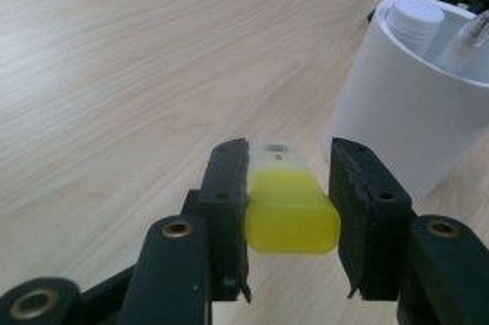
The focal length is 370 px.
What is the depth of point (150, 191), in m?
0.205
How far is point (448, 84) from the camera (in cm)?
16.6
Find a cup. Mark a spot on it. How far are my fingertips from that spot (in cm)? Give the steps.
Where the fingertips would meet: pixel (285, 170), depth ≈ 11.4 cm
Cup: pixel (414, 111), depth ≈ 18.2 cm
Ahead = object depth − fingertip depth = 18.2 − 11.4 = 6.8 cm
Right of the fingertips ≈ 7.0 cm
Down from the fingertips ≈ -2.5 cm
Straight-line distance = √(ahead² + right² + down²) = √(6.8² + 7.0² + (-2.5)²) = 10.1 cm
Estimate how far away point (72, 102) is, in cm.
23.7
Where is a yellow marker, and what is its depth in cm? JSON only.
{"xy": [292, 216], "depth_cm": 8.6}
